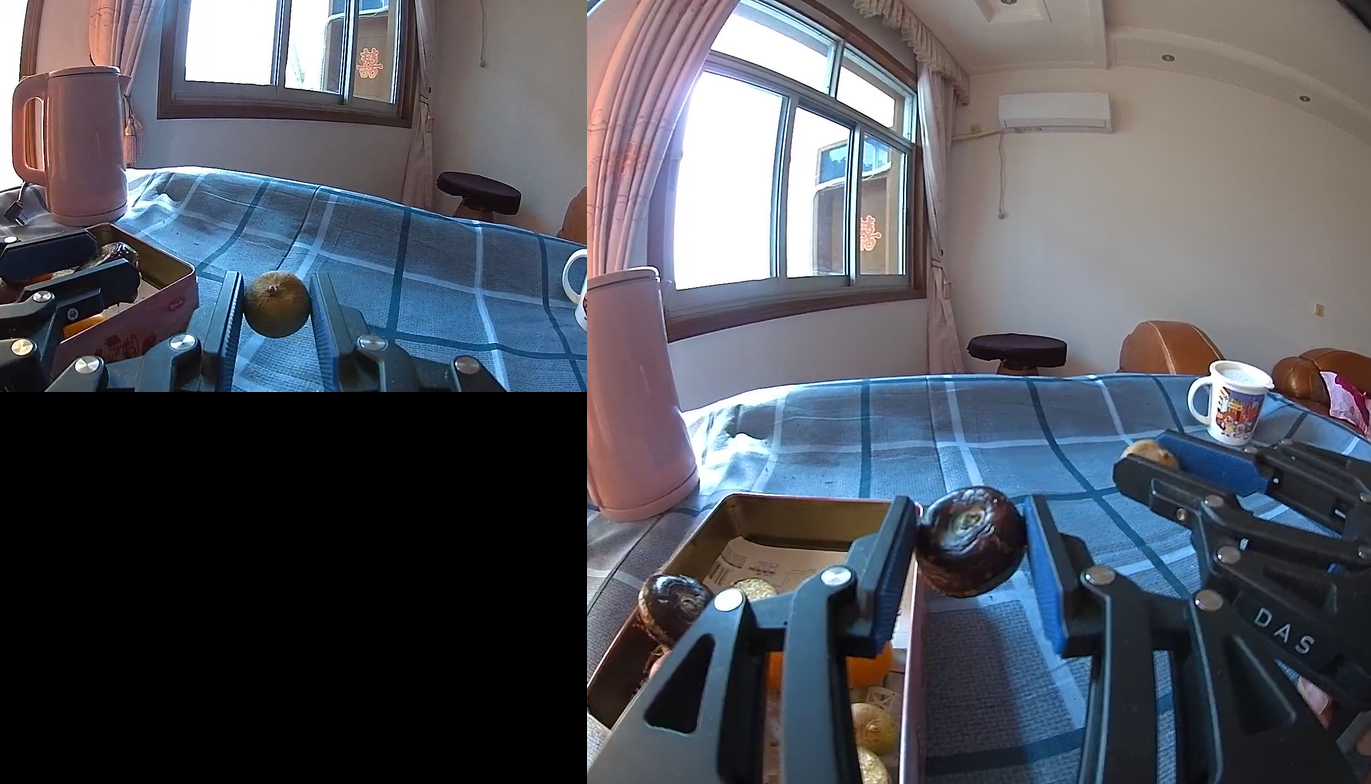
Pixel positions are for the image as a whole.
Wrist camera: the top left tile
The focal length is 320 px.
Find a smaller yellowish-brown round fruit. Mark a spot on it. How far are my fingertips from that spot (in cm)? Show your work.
Where the fingertips would meet: at (275, 285), depth ≈ 12.9 cm
Smaller yellowish-brown round fruit: at (277, 304), depth ≈ 10.9 cm
Ahead = object depth − fingertip depth = 10.9 − 12.9 = -2.0 cm
Right of the fingertips ≈ 0.0 cm
Down from the fingertips ≈ 0.1 cm
Distance = √(ahead² + right² + down²) = √((-2.0)² + 0.0² + 0.1²) = 2.0 cm
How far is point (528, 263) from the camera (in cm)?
30.9
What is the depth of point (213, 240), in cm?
40.4
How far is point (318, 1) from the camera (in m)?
1.583
